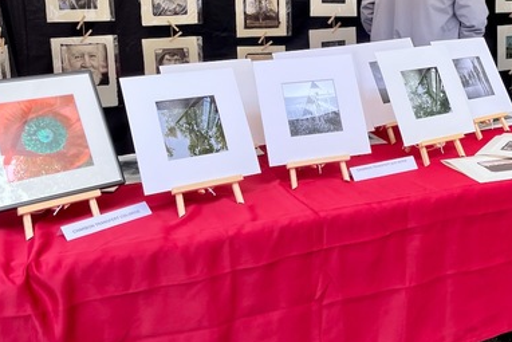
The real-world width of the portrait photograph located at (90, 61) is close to 1.0 feet.
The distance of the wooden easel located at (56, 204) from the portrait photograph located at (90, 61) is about 5.6 feet.
